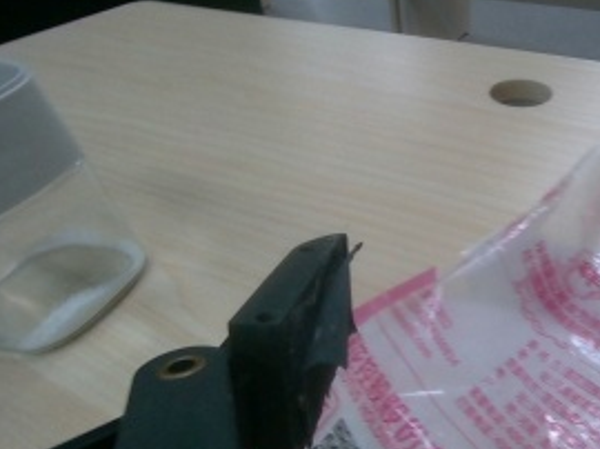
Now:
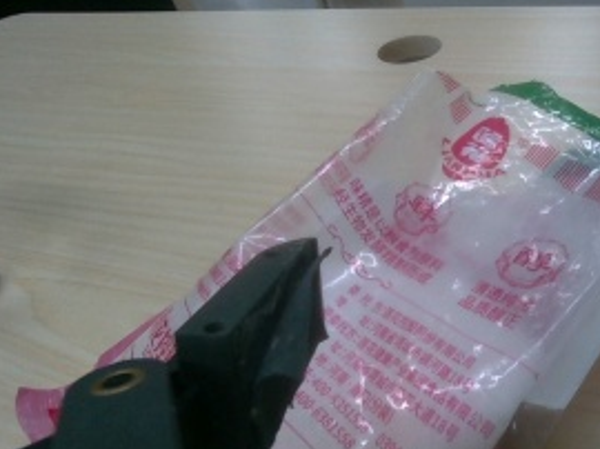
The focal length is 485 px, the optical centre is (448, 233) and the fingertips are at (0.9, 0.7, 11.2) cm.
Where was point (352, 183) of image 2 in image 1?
[536, 244]
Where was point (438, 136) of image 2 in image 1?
out of view
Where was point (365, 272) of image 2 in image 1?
[541, 329]
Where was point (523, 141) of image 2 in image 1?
out of view
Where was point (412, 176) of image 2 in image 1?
[581, 242]
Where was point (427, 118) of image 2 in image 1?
[596, 188]
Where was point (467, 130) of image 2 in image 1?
out of view
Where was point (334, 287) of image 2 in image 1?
[513, 338]
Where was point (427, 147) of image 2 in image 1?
[593, 216]
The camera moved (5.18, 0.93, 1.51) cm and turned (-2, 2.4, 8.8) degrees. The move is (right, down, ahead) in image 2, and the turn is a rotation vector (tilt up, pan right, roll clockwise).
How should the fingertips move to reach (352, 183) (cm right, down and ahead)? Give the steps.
Match in image 1: (536, 244)
Lens distortion: small
With the camera's turn undone = (536, 244) rotated by (2, -2.4, -8.8) degrees = (515, 215)
Disparity in x = 515 − 352 = 163 px
Pixels from centre = 515 − 448 = 67 px
Depth = (focal length × move right − pixels from centre × move ahead) ÷ disparity = (485 × 5.18 − 67 × 1.51) ÷ 163 = (2512.3 − 101.17) ÷ 163 = 2411.13 ÷ 163 = 14.8 cm
Right of the camera = (x − centre x) × depth ÷ focal length = (352 − 448) × 14.8 ÷ 485 = -2.9 cm
Down from the camera = (y − centre y) × depth ÷ focal length = (183 − 233) × 14.8 ÷ 485 = -1.5 cm
Offset = (right, down, depth) − fingertips = (-2.9, -1.5, 14.8) − (0.9, 0.7, 11.2) = (-3.8, -2.2, 3.6) cm
Between the fingers? no
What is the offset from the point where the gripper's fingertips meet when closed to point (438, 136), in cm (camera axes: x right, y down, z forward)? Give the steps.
Match in image 1: out of view, so can't triangulate
Depth ≈ 16.6 cm
Right of the camera = (x − centre x) × depth ÷ focal length = (438 − 448) × 16.6 ÷ 485 = -0.3 cm
Down from the camera = (y − centre y) × depth ÷ focal length = (136 − 233) × 16.6 ÷ 485 = -3.3 cm
Offset = (right, down, depth) − fingertips = (-0.3, -3.3, 16.6) − (0.9, 0.7, 11.2) = (-1.2, -4.0, 5.4) cm
Between the fingers? no
